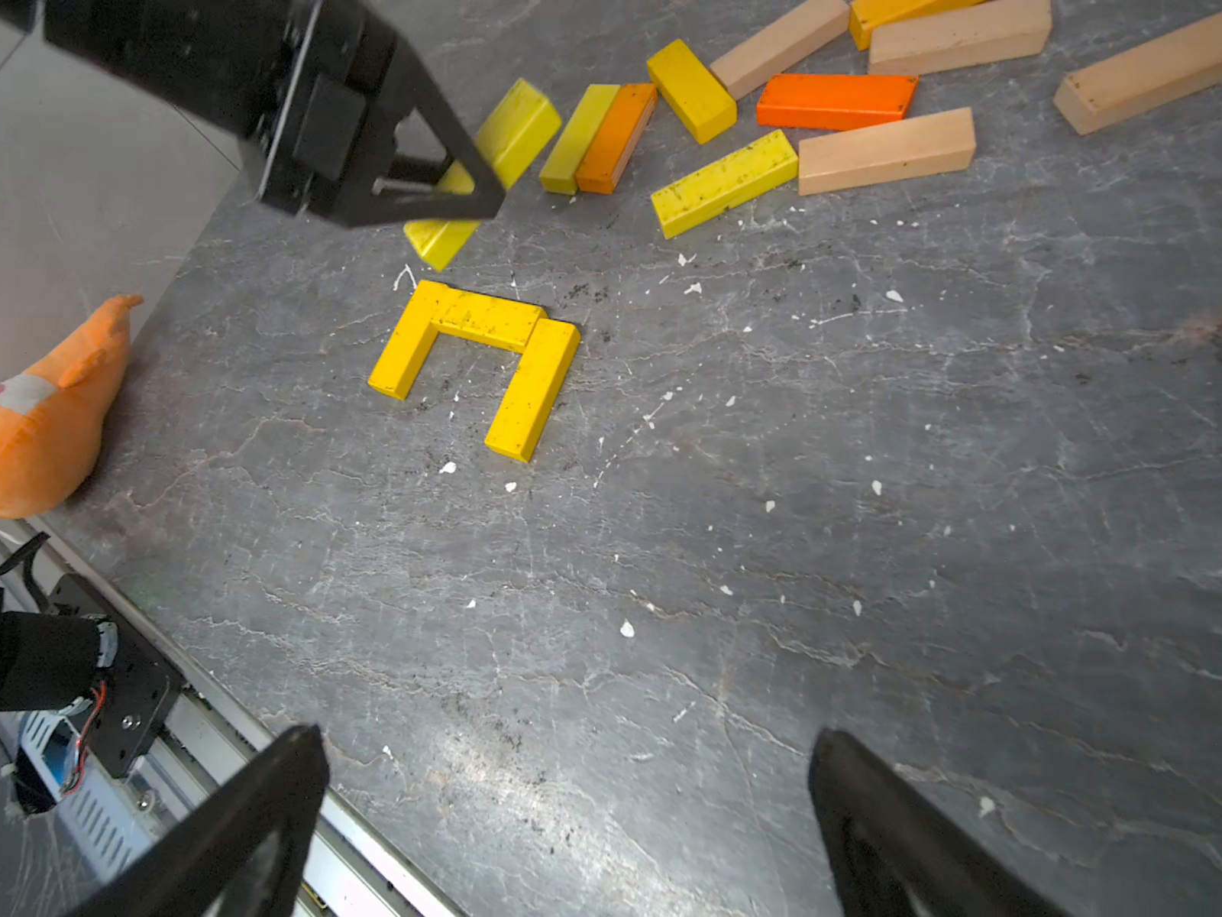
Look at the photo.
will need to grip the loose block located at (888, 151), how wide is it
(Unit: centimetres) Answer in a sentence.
A gripper closing on the loose block located at (888, 151) needs an opening of about 3.3 centimetres.
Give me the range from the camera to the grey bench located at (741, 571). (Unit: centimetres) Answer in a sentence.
The z-distance from the camera to the grey bench located at (741, 571) is 26.4 centimetres.
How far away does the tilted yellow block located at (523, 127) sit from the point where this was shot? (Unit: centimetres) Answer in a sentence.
The distance from the camera to the tilted yellow block located at (523, 127) is 23.6 centimetres.
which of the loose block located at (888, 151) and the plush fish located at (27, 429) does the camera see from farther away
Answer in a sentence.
Of the two, the loose block located at (888, 151) and the plush fish located at (27, 429), the farther is the plush fish.
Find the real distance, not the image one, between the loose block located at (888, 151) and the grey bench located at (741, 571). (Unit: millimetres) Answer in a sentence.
Going straight from the loose block located at (888, 151) to the grey bench located at (741, 571) covers 246 millimetres.
